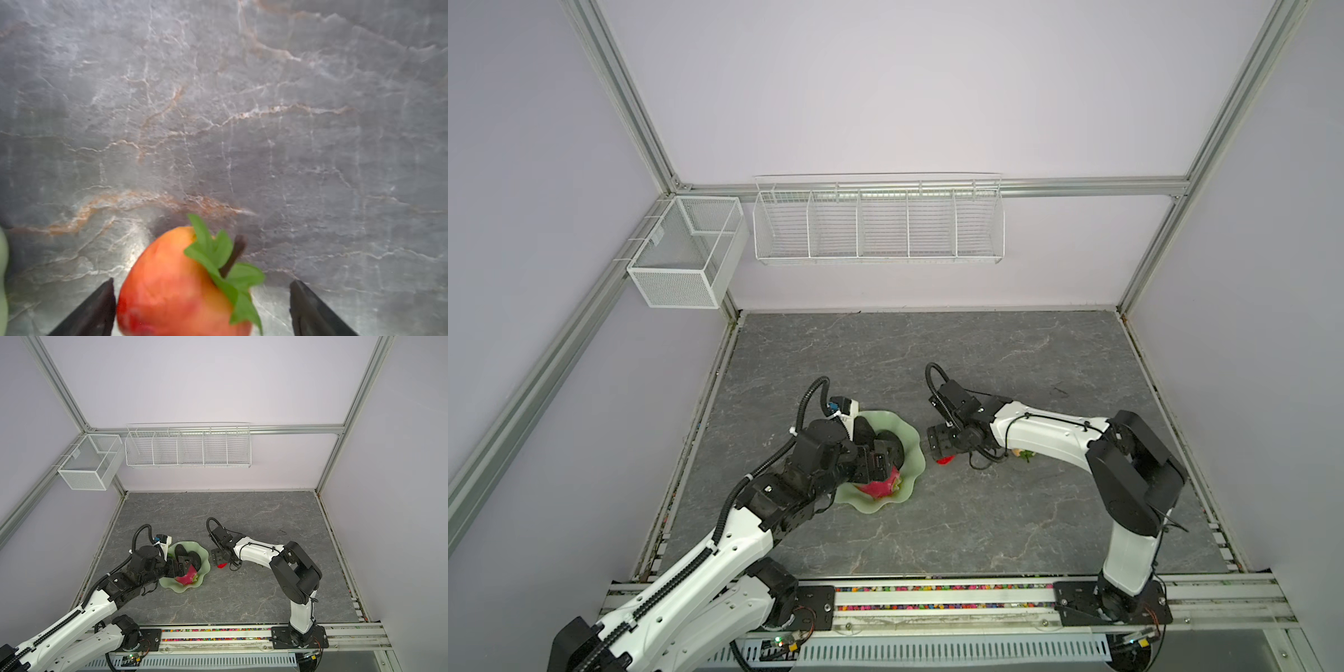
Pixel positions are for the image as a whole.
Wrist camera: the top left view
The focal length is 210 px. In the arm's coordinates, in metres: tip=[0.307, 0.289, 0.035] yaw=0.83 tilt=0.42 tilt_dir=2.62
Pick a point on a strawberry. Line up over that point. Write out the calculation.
Strawberry: pixel (178, 300)
Spot straight below the gripper: (198, 293)
Error right in the image ≈ -0.005 m
Error up in the image ≈ 0.009 m (as if seen from straight overhead; perspective puts the point's pixel below the landing spot)
Image right, in the arm's axes = (cos(yaw), sin(yaw)) = (cos(0.83), sin(0.83)) = (0.675, 0.738)
Image up, in the arm's axes = (-sin(yaw), cos(yaw)) = (-0.738, 0.675)
Move = error right × image right + error up × image up = -0.005 × (0.675, 0.738) + 0.009 × (-0.738, 0.675) = (-0.010, 0.002) m
Goal = tip + move = (0.307, 0.289) + (-0.010, 0.002) = (0.297, 0.291) m
Length of the move = √((-0.010)² + 0.002²) = 0.010 m
Lined up to begin with (within 0.02 m)? 0.010 < 0.02, so yes
